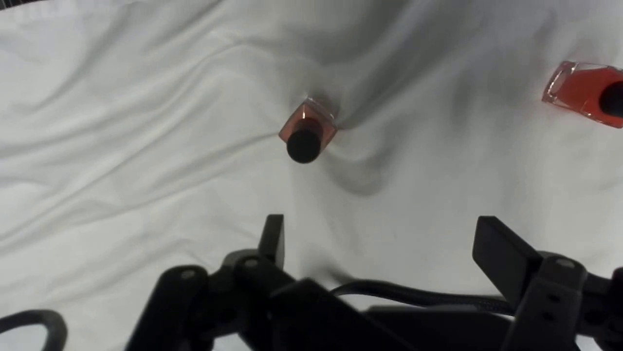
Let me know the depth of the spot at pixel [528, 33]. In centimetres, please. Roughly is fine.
22 cm
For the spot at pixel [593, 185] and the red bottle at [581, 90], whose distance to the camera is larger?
The spot at pixel [593, 185]
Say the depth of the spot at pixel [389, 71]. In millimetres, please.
233 mm
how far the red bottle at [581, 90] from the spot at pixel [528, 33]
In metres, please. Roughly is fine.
0.05 m
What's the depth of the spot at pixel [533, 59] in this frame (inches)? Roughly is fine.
9 in
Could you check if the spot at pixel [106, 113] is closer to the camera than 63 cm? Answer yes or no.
Yes
